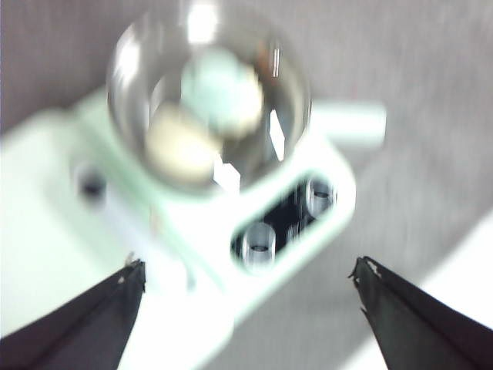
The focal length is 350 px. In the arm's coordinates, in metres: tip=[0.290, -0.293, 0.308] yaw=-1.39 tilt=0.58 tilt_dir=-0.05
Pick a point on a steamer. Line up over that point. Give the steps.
Steamer: at (209, 101)
Where the gripper would land: (221, 263)
Gap right in the image ≈ -0.016 m
Gap up in the image ≈ 0.109 m
Image right, in the arm's axes = (cos(yaw), sin(yaw)) = (cos(-1.39), sin(-1.39)) = (0.180, -0.984)
Image up, in the arm's axes = (-sin(yaw), cos(yaw)) = (0.984, 0.180)
Move = gap right × image right + gap up × image up = -0.016 × (0.180, -0.984) + 0.109 × (0.984, 0.180) = (0.104, 0.035) m
Goal = tip + move = (0.290, -0.293) + (0.104, 0.035) = (0.394, -0.258) m
Length of the move = √(0.104² + 0.035²) = 0.110 m
Lined up before moving (within 0.02 m)? 0.110 ≥ 0.02, so no
